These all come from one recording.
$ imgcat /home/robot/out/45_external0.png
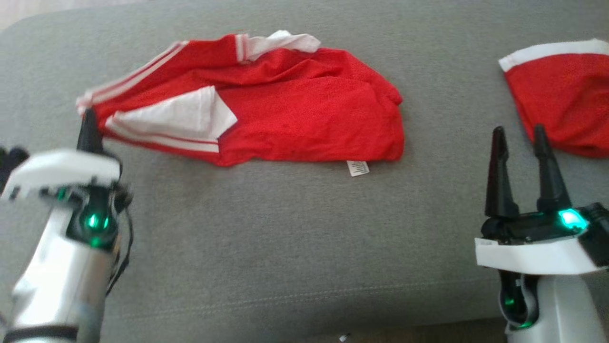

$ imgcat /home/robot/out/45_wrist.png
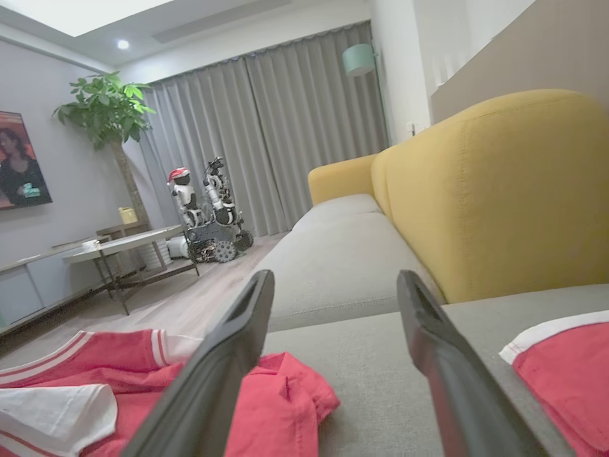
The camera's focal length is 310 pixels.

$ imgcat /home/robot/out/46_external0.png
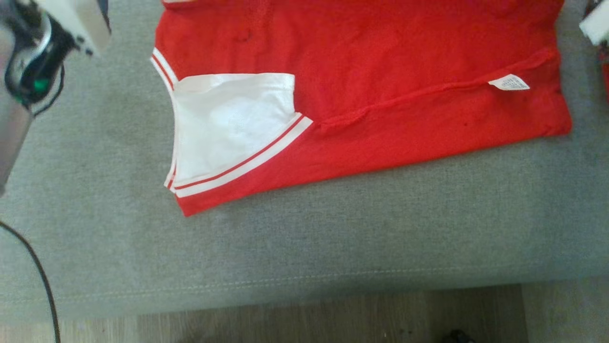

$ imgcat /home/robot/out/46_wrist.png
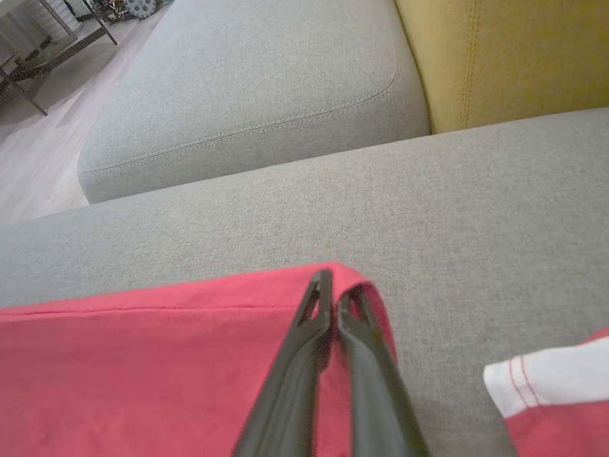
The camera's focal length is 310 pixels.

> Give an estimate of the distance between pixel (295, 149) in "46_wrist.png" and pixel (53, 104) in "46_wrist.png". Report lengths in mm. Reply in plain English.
2050mm
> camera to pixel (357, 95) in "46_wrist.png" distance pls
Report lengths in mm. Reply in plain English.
Estimated at 408mm.
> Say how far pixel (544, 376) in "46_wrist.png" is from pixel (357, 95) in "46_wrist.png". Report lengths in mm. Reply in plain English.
Roughly 376mm in a straight line.
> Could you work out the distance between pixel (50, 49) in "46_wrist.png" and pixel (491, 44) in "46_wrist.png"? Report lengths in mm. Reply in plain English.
It comes to 3236mm.
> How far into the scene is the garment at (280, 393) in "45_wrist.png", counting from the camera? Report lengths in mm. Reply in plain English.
Close to 271mm.
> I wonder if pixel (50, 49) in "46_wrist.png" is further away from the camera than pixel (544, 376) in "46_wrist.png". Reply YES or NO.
YES.
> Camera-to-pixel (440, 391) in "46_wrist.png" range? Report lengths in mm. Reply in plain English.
The depth is 144mm.
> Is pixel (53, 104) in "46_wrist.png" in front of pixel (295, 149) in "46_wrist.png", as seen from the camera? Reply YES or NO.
NO.
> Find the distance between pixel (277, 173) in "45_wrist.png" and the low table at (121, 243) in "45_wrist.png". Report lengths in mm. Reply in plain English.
My estimate is 2093mm.
